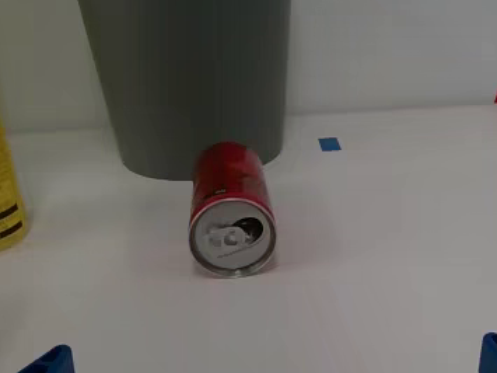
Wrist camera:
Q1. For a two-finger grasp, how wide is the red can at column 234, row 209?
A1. 1.9 in.

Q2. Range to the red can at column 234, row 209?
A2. 12.6 in.

